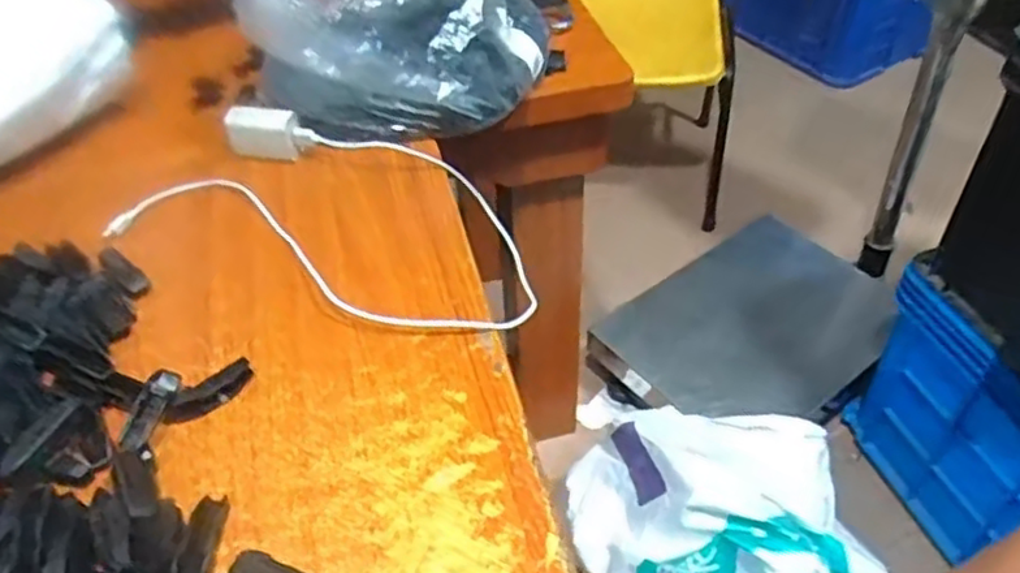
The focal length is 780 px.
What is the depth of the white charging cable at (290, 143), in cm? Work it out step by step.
Edges: (144, 200), (528, 321)
True size ≈ 30.6 cm
Size in the image = √((528 − 144)² + (321 − 200)²) = 403 px
Distance from the camera = focal length × true size / size in the image = 780 × 30.6 / 403 = 59.2 cm
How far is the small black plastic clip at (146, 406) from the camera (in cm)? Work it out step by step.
Edges: (171, 371), (124, 450)
True size ≈ 5.4 cm
Size in the image = √((171 − 124)² + (450 − 371)²) = 92 px
Distance from the camera = focal length × true size / size in the image = 780 × 5.4 / 92 = 45.8 cm
